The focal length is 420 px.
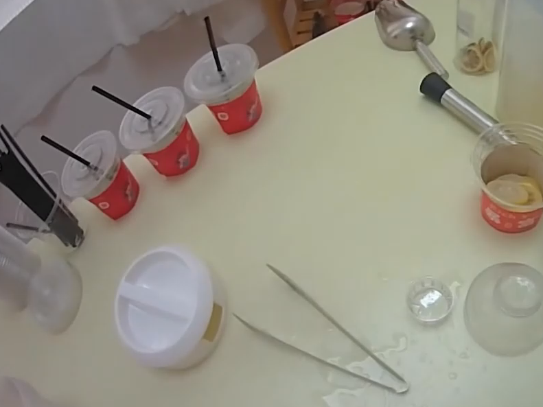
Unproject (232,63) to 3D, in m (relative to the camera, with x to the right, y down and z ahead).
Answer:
(-0.058, -0.173, 0.517)

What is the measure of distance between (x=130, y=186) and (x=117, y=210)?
0.037m

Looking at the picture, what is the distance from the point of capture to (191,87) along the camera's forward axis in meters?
0.521

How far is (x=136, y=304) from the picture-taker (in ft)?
1.418

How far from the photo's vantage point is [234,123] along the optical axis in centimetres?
55.6

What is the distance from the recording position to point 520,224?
1.176ft

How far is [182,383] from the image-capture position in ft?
1.334

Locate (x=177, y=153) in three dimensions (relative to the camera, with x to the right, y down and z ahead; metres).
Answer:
(-0.126, -0.063, 0.540)

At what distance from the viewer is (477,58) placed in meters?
0.485

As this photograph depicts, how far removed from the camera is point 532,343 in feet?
1.040

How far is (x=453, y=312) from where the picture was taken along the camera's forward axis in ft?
1.204

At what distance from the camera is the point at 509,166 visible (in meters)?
0.387

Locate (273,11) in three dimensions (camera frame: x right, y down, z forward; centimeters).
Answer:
(-2.6, -48.3, 100.7)
